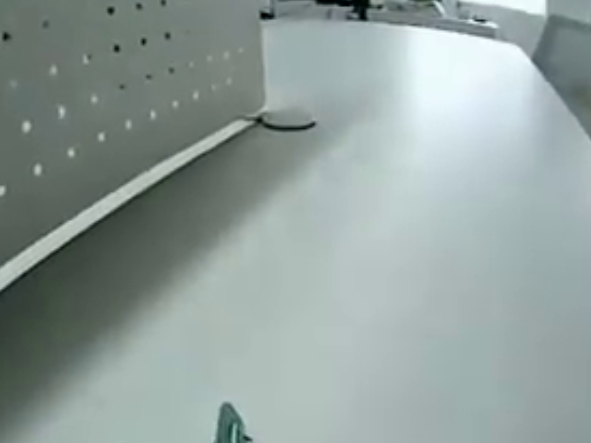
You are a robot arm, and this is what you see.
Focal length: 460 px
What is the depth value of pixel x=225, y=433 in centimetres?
12.6 cm.
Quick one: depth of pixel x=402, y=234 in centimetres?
25.4 cm.
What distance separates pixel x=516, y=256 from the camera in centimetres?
23.9 cm.
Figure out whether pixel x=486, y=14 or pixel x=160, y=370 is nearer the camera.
Pixel x=160, y=370.
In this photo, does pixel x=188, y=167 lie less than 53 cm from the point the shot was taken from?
Yes.
